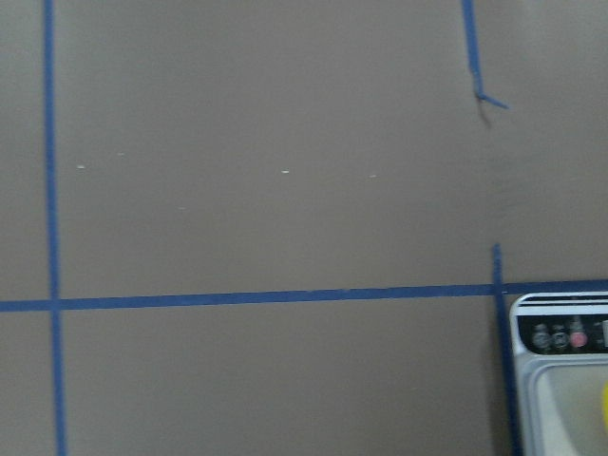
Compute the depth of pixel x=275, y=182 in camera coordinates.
Depth: 37.7 centimeters.
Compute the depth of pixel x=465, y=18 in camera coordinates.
Pixel x=465, y=18 sits about 39.6 centimeters away.
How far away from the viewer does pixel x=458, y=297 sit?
37.2 centimeters, roughly.
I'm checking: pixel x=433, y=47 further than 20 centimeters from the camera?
Yep.
